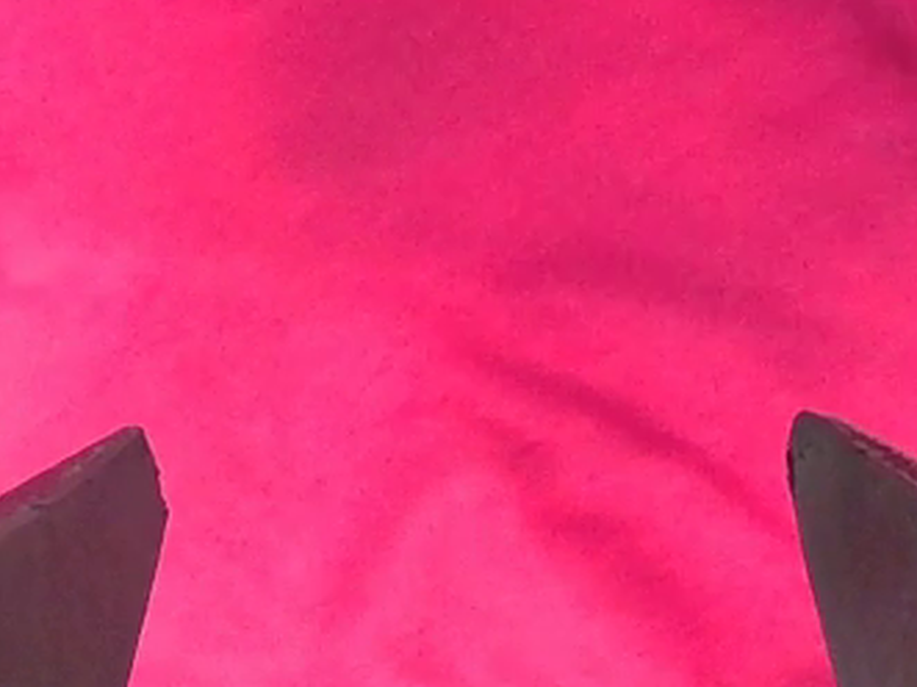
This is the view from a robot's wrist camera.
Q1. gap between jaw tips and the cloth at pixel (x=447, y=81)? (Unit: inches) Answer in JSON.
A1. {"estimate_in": 2.2}

